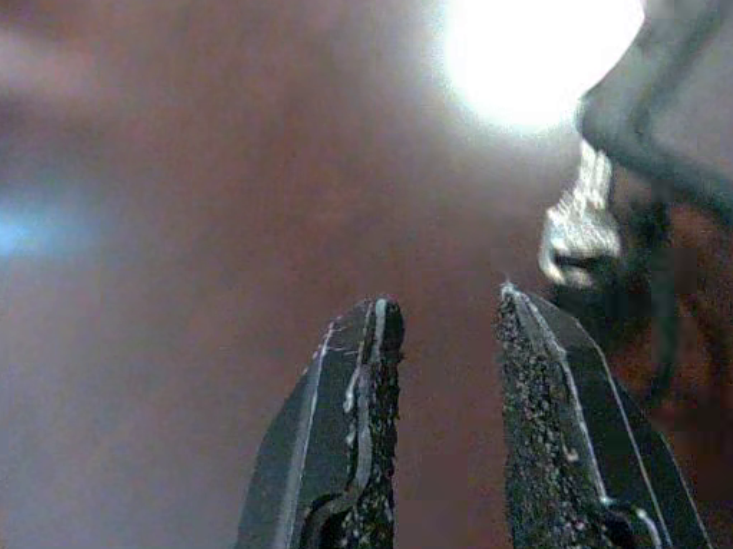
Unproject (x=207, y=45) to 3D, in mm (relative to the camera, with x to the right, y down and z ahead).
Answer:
(-81, -117, 295)

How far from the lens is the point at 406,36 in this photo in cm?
20.3

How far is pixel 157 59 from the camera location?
327 mm

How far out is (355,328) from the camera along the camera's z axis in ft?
0.308

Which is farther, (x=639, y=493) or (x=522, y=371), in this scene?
(x=522, y=371)

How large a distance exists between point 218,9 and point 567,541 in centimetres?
29.1

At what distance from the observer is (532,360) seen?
0.288 feet

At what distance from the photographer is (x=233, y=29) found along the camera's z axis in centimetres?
28.0

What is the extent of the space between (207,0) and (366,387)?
27.8 cm

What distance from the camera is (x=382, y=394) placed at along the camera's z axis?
8.4 cm

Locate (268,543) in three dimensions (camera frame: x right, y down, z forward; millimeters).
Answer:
(-11, 31, 69)

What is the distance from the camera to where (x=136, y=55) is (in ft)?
1.113

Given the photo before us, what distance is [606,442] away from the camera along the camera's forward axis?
2.74 inches

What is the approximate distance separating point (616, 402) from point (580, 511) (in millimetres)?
15

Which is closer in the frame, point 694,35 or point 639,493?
point 639,493

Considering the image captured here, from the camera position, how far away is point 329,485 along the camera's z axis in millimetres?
68

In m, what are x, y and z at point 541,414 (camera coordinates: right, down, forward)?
(0.024, 0.019, 0.081)
